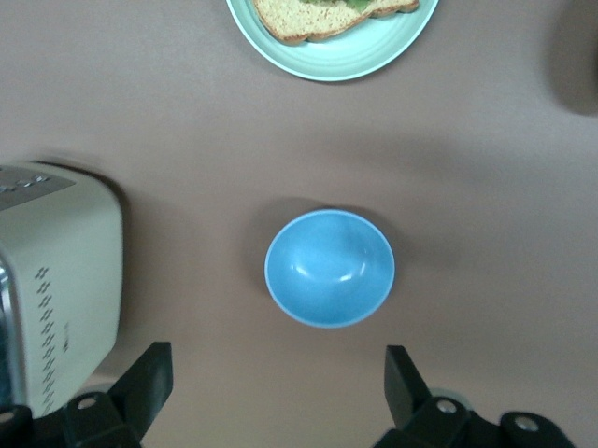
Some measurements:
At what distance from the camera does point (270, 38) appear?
34.8 cm
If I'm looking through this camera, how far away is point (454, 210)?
40.6 cm
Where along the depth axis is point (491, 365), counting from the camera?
46.9 cm
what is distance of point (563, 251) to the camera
41.5 cm
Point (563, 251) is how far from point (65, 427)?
48.7 cm
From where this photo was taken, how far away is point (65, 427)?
9.6 cm
